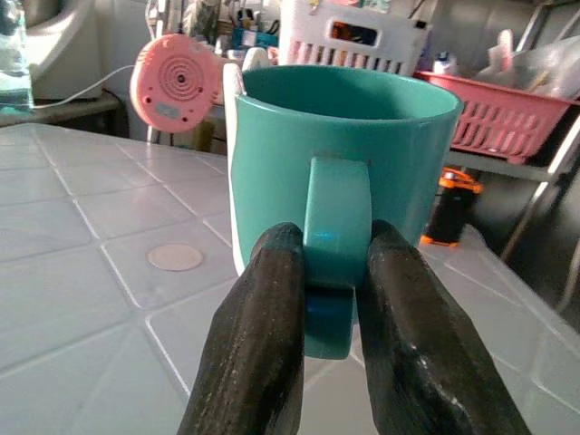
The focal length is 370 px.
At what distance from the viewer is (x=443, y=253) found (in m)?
0.446

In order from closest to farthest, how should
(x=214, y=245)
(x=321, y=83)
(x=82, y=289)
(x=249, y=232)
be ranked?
(x=249, y=232)
(x=321, y=83)
(x=82, y=289)
(x=214, y=245)

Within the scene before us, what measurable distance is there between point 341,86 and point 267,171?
86mm

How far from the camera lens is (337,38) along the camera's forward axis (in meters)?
0.589

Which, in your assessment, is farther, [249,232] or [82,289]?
[82,289]

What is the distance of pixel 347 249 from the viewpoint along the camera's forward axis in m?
0.080

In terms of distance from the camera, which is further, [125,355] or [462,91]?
[462,91]

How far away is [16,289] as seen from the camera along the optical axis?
0.822ft

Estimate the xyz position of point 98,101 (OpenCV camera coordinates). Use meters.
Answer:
(-0.459, -0.268, 0.891)

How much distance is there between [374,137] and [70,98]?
900mm

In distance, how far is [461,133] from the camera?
64.1cm

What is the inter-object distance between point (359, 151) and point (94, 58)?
3.089 feet

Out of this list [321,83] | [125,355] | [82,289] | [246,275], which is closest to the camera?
[246,275]

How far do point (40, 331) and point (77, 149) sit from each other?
42.1 centimetres

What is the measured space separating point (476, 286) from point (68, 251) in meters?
0.392

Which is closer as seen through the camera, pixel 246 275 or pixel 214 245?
pixel 246 275

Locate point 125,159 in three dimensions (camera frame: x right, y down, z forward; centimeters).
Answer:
(-24.6, -8.0, 55.7)

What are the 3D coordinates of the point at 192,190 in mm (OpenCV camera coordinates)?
(-123, -27, 478)

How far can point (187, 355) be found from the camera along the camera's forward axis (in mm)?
223

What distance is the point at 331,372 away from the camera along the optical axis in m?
0.233

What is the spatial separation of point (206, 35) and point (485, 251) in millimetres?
675

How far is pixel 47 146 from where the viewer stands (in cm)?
55.1

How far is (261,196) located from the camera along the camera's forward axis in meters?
0.116
